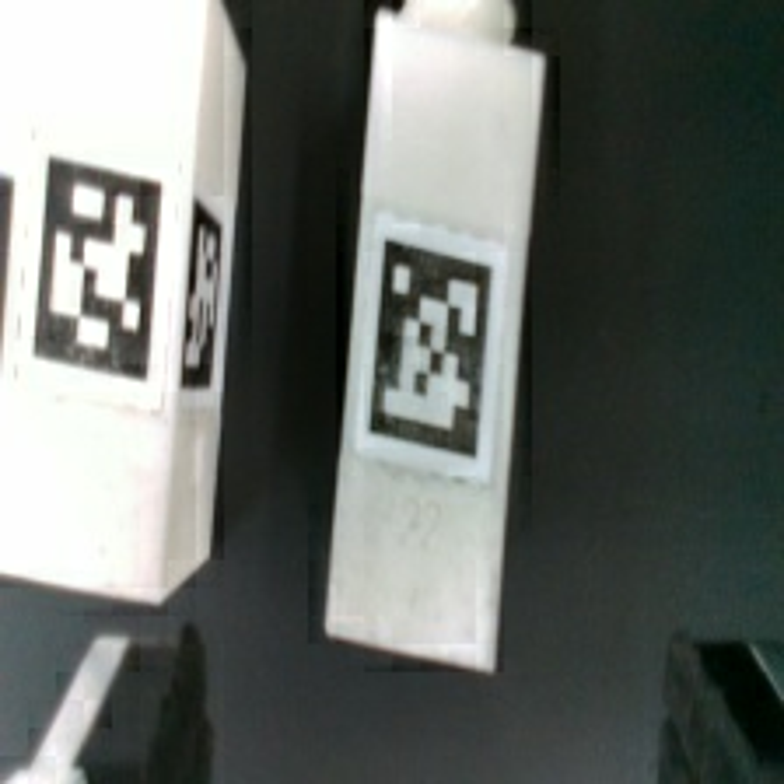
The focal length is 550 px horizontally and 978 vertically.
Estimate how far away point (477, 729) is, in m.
0.128
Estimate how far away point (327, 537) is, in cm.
12.7
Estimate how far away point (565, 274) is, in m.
0.132
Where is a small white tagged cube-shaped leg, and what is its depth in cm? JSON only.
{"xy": [453, 131], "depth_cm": 9.8}
